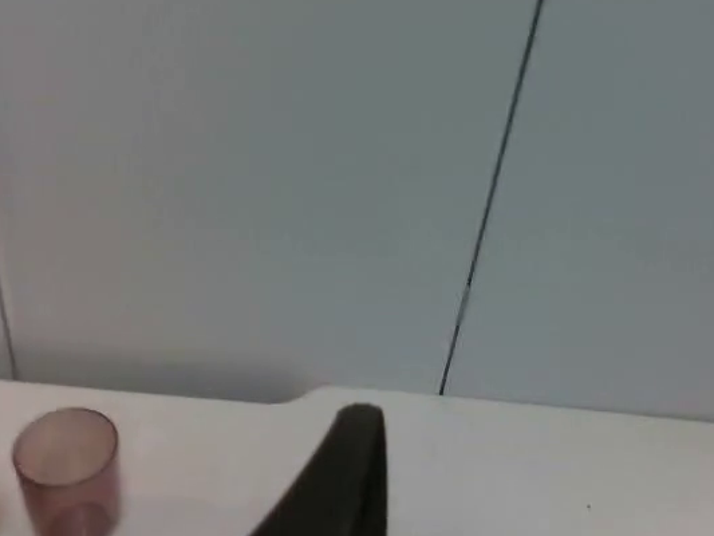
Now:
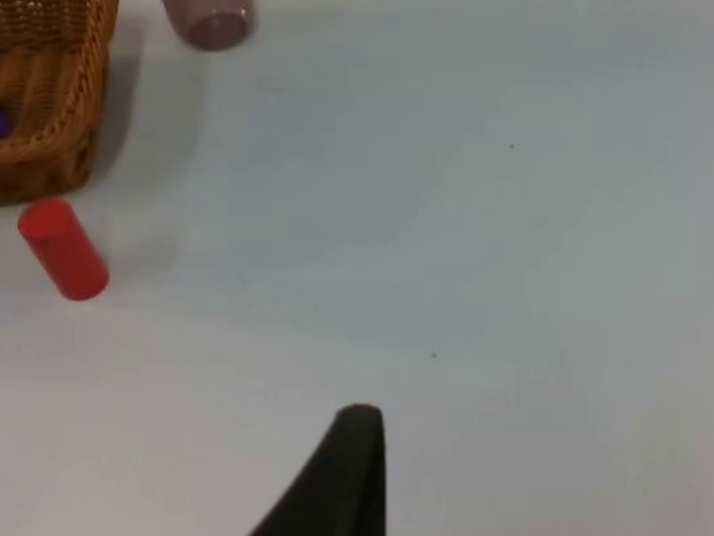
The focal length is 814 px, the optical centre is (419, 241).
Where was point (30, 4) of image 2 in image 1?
out of view
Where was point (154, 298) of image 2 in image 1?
out of view
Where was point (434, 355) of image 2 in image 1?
out of view
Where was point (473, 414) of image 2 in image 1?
out of view
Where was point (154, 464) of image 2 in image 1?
out of view
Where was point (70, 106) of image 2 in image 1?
out of view
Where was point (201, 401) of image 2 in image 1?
out of view
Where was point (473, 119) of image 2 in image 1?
out of view
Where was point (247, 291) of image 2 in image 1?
out of view
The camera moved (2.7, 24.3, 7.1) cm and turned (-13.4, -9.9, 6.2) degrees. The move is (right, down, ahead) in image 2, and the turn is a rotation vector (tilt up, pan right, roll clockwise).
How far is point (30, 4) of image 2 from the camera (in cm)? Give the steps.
Match in image 1: out of view, so can't triangulate
Estimated depth ~ 58.9 cm
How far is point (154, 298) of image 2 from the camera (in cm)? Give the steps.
Match in image 1: out of view, so can't triangulate
Estimated depth ~ 45.9 cm
